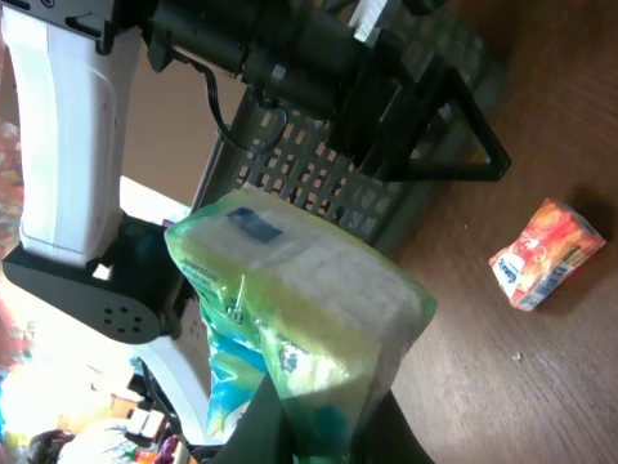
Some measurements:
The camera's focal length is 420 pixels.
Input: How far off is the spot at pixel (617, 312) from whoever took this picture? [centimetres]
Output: That's 25.4cm.
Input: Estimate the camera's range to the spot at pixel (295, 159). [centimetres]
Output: Looks like 52.6cm.
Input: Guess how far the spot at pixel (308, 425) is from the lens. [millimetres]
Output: Close to 70mm.
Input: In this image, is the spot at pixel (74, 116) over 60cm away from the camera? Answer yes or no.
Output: no
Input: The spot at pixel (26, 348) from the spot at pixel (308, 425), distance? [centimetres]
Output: approx 293.6cm
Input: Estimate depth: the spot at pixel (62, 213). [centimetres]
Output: The spot at pixel (62, 213) sits about 30.0cm away.
